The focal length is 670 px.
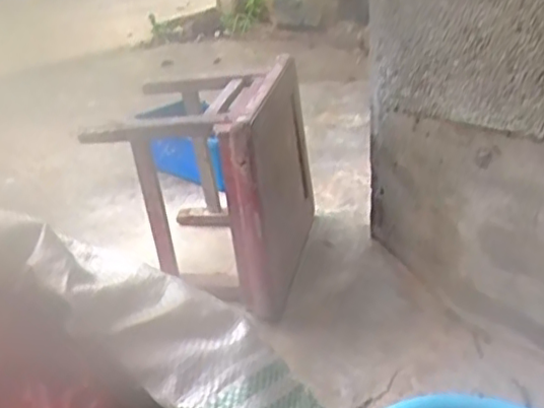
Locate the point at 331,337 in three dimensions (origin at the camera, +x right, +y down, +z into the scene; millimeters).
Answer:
(109, 245, 1228)

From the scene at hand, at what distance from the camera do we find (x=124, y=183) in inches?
67.54

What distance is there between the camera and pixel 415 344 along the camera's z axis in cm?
125.6

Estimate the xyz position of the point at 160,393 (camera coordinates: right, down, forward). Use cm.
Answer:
(-7.1, 12.1, 42.5)

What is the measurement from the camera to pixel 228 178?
43.15 inches

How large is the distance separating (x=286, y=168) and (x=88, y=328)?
2.915ft

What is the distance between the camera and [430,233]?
1.278 m

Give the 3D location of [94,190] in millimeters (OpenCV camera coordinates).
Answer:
(-473, -37, 1766)

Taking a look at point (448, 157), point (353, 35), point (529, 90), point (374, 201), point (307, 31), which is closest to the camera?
point (529, 90)

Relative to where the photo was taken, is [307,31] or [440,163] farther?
[307,31]

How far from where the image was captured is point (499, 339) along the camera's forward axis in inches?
49.21

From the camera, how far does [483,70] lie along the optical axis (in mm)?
1049

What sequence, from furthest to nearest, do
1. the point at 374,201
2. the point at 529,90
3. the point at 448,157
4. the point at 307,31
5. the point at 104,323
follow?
the point at 307,31
the point at 374,201
the point at 448,157
the point at 529,90
the point at 104,323

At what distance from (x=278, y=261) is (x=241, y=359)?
2.536 feet

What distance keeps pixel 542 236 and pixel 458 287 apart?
21.4 centimetres

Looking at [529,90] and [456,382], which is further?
[456,382]

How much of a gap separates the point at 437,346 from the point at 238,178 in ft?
1.701

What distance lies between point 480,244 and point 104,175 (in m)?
1.079

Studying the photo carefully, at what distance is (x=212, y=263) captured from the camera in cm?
138.5

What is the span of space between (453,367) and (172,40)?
2.023m

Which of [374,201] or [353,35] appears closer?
[374,201]

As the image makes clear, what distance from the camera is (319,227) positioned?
1.437 m

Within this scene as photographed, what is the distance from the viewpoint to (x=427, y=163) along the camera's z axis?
47.76 inches
